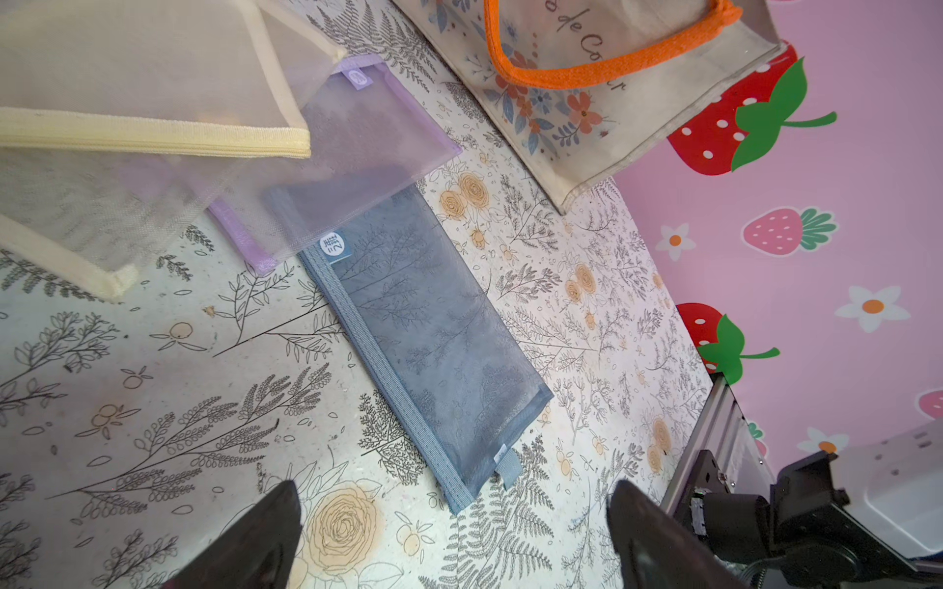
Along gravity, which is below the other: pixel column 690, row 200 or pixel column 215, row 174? pixel column 215, row 174
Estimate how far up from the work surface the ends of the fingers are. 0.117 m
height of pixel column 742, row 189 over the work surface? 0.131 m
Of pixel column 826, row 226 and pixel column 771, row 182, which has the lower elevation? pixel column 771, row 182
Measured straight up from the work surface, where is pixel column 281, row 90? 0.000 m
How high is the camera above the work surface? 0.205 m
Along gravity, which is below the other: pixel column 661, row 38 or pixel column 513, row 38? pixel column 513, row 38
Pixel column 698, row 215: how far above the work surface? 0.070 m
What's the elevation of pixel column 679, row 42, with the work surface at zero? 0.178 m
